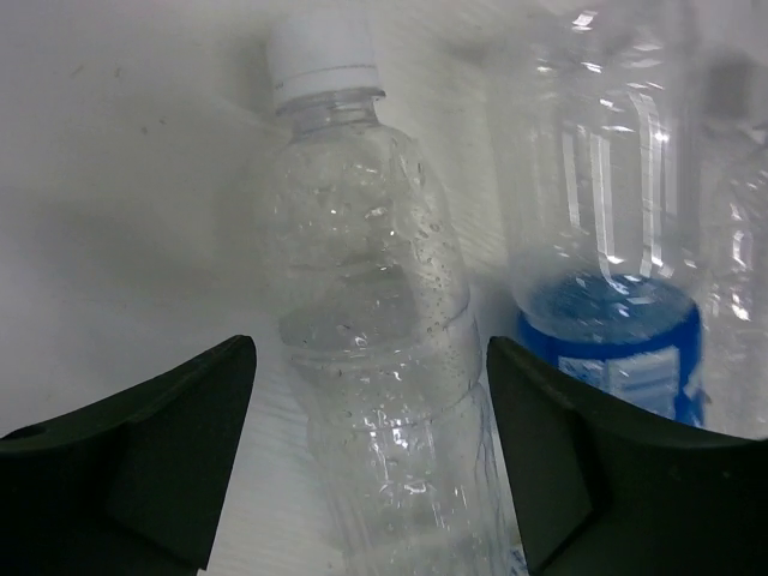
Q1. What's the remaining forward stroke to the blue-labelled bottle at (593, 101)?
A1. 0.093 metres

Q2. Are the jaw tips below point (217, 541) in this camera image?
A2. No

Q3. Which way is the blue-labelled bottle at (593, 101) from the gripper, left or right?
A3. Right

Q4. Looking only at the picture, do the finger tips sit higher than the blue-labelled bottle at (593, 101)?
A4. No

